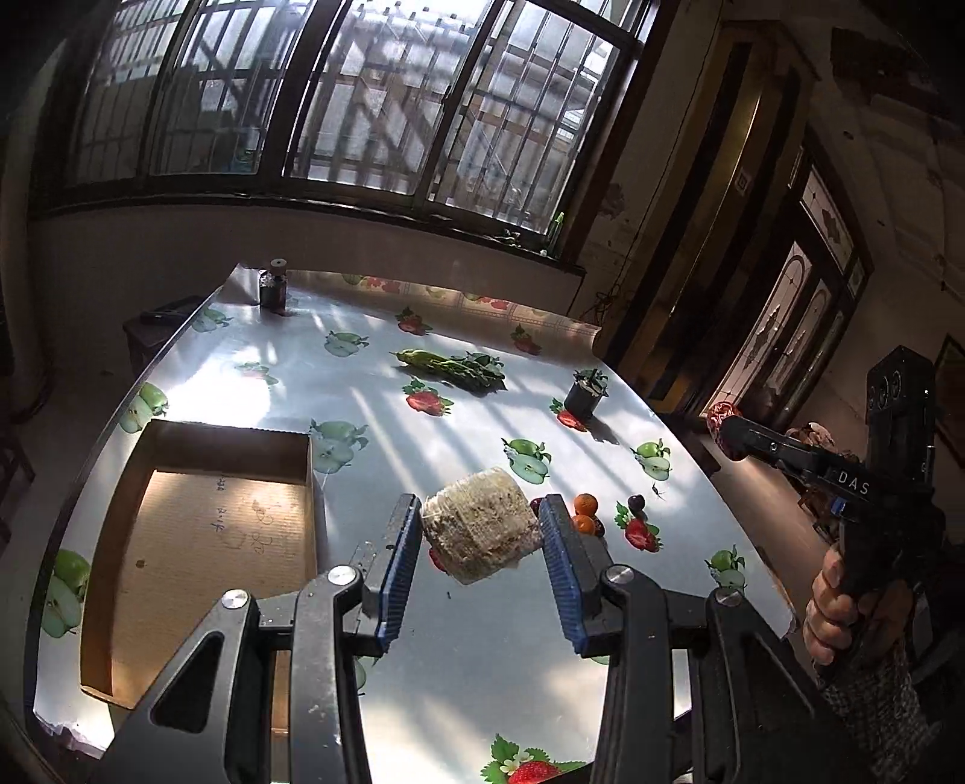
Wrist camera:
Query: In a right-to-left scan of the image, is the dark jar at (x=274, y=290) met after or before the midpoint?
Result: after
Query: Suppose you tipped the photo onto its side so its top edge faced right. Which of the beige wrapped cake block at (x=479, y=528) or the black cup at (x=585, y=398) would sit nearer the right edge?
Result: the black cup
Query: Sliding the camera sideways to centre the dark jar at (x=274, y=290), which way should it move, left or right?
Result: left
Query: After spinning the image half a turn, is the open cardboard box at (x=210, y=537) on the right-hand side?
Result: yes
